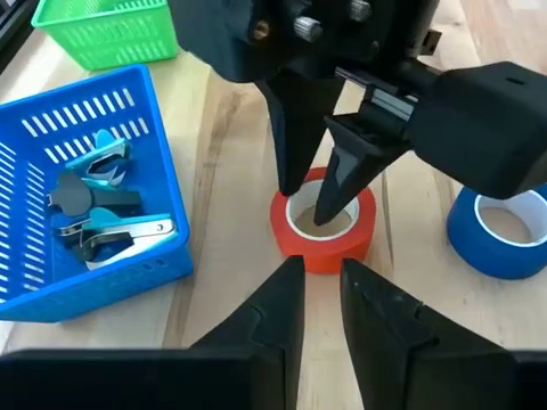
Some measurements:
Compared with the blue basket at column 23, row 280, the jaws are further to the right in the image.
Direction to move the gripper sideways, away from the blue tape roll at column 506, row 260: left.
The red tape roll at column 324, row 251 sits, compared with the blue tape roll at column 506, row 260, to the left in the photo.
